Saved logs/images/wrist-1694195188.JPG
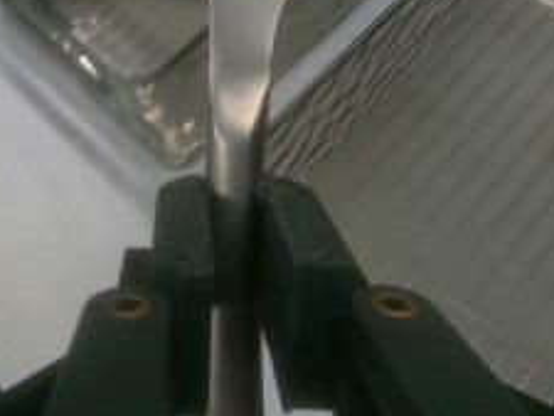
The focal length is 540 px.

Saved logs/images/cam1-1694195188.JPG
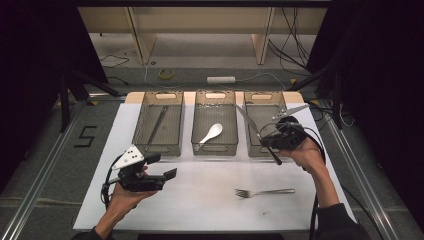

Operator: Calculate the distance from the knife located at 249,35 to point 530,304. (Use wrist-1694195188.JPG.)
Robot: 7.4 inches
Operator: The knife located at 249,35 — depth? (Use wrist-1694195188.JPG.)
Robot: 3.2 inches
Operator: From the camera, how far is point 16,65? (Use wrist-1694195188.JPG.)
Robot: 10.3 inches
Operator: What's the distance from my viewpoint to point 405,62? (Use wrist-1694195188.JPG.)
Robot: 9.4 inches
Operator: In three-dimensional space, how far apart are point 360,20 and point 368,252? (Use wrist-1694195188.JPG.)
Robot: 4.6 inches
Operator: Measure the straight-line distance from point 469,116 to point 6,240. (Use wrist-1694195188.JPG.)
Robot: 8.5 inches
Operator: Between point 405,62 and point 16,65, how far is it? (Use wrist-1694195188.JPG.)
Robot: 7.6 inches
